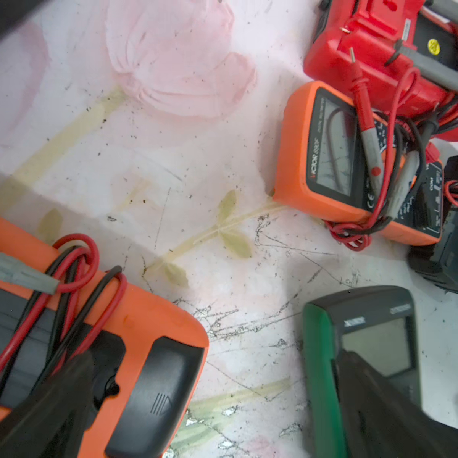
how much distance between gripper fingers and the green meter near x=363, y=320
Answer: roughly 13.2 centimeters
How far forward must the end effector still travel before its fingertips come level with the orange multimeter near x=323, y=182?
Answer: Estimated 9.9 centimeters.
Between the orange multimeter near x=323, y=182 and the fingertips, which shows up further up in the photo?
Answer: The orange multimeter near x=323, y=182 is further up in the photo.
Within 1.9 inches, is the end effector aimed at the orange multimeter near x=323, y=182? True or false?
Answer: false
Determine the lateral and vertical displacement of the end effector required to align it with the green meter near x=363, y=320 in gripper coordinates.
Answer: Move the gripper 10.2 centimeters right and 4.9 centimeters down.
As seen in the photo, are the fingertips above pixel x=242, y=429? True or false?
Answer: True.
